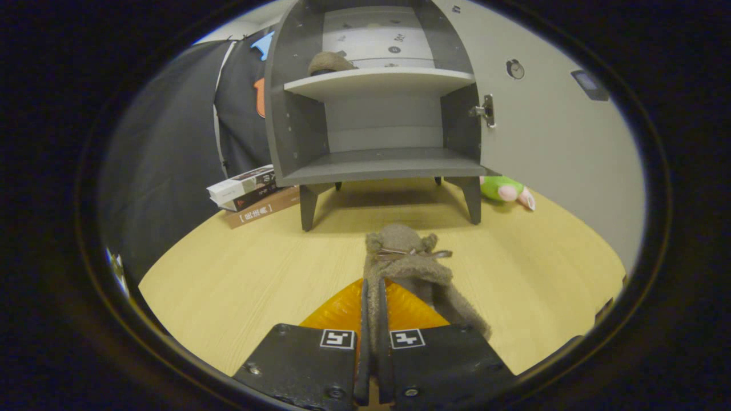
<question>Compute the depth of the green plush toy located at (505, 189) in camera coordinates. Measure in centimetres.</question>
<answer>35.1 centimeters</answer>
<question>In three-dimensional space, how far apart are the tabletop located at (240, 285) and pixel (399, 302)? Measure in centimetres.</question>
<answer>27.3 centimeters</answer>
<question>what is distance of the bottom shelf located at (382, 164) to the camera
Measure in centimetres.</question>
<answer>32.3 centimeters</answer>
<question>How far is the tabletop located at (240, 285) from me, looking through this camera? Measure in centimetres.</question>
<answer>23.0 centimeters</answer>
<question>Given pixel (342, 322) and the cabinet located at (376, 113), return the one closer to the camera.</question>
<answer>pixel (342, 322)</answer>
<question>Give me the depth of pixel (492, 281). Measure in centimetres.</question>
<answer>20.9 centimeters</answer>
